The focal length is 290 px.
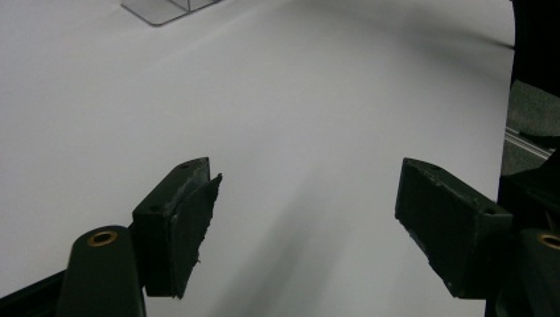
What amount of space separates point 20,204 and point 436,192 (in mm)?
211

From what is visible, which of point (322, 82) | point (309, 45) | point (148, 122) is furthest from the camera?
point (309, 45)

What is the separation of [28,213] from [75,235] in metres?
0.032

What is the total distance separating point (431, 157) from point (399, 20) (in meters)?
0.214

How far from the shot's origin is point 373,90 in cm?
27.0

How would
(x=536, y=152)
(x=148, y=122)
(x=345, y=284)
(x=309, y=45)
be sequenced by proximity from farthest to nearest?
(x=536, y=152)
(x=309, y=45)
(x=148, y=122)
(x=345, y=284)

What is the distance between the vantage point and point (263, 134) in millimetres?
220

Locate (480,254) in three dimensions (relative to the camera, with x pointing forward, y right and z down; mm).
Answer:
(68, 48, 23)

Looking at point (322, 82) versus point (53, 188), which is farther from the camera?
point (322, 82)

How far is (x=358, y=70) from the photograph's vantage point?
11.16 inches

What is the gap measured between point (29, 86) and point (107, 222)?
0.444 ft

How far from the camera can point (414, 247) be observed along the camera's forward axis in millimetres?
184

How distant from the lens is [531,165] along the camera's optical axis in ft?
3.528

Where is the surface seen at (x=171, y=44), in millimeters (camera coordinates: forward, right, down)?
(265, -101, -106)

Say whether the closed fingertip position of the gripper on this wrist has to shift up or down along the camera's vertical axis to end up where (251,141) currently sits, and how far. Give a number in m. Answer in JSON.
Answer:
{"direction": "up", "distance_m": 0.020}

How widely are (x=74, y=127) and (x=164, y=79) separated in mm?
75

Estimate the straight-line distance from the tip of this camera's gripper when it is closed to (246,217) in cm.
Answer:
7.9

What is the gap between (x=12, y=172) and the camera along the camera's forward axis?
17.4 cm

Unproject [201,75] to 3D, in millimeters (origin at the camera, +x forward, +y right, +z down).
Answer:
(247, -68, -71)

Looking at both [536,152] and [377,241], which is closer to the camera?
[377,241]

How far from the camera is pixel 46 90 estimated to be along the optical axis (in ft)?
0.700

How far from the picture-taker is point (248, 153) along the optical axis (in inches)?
8.17

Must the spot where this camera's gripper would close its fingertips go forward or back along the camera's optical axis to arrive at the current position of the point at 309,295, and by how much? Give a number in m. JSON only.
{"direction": "forward", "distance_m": 0.045}

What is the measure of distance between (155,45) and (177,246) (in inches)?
9.65

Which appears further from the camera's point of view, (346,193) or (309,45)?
(309,45)

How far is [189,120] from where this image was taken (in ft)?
0.711

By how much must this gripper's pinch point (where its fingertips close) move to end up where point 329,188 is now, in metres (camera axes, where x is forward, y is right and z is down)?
(0.087, 0.025, 0.013)
